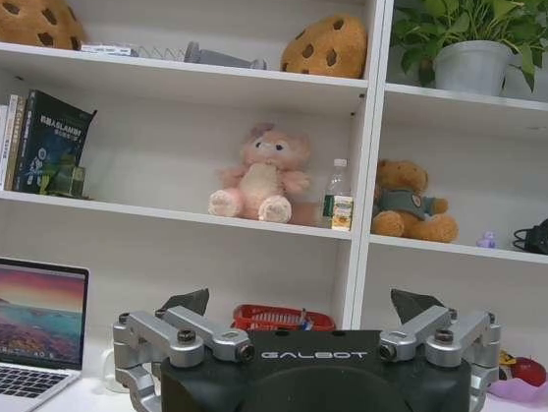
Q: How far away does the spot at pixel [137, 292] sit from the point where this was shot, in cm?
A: The depth is 109.3 cm.
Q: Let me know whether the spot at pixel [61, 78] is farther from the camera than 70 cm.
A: yep
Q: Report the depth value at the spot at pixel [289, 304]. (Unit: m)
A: Around 1.071 m.
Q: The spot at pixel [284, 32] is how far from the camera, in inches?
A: Looks like 44.0 in.
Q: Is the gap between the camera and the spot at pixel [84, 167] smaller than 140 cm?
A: yep
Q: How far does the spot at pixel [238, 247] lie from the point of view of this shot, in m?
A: About 1.088 m.
